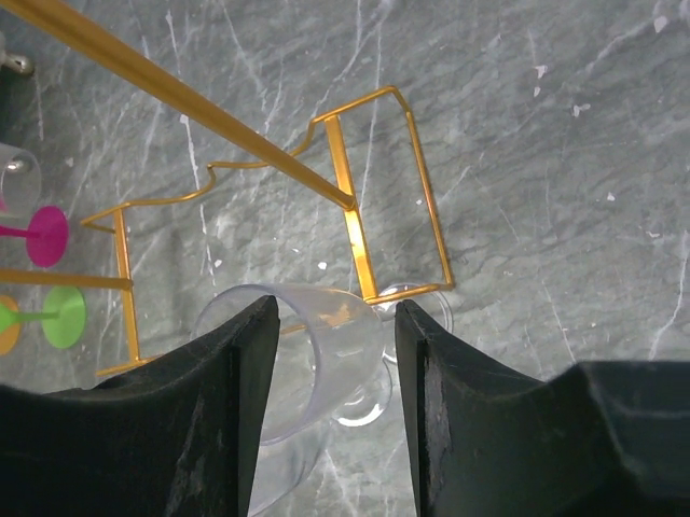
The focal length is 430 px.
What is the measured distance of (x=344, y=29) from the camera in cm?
37.8

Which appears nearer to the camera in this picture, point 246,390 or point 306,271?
point 246,390

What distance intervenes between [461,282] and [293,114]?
21.5cm

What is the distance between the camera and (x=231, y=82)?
42.2 cm

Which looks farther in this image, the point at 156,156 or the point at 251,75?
the point at 156,156

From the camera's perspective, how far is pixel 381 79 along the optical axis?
1.183ft

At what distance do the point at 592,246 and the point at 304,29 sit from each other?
312mm

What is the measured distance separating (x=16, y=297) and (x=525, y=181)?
0.594 m

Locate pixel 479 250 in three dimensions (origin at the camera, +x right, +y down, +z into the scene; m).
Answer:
(0.095, -0.004, 0.319)

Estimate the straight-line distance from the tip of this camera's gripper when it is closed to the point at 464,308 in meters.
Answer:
0.192

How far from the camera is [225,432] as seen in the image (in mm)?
85

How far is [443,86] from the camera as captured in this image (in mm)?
340

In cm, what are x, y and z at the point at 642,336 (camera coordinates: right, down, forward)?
(19.0, 5.3, 27.6)

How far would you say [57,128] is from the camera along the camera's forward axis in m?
0.518

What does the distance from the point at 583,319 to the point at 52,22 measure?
31.6 cm

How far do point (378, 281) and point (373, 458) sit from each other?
0.141 meters

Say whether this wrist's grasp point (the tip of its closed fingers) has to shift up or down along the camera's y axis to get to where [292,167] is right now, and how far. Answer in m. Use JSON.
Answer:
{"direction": "up", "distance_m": 0.065}

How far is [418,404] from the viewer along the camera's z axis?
105 millimetres

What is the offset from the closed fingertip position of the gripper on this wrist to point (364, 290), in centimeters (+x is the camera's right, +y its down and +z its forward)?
(1.2, 0.8, 15.6)

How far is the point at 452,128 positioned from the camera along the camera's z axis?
1.096ft

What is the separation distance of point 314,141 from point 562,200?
0.689ft

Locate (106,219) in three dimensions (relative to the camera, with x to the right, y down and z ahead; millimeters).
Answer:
(-278, -41, 473)

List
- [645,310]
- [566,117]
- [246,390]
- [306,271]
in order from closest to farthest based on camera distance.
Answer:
[246,390] < [645,310] < [566,117] < [306,271]

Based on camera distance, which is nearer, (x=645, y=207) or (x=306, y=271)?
(x=645, y=207)

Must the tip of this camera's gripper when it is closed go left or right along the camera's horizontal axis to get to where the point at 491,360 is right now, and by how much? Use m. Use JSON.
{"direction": "right", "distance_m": 0.033}

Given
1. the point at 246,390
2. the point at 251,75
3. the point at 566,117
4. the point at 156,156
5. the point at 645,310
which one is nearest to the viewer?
the point at 246,390

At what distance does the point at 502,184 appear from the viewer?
1.039 ft
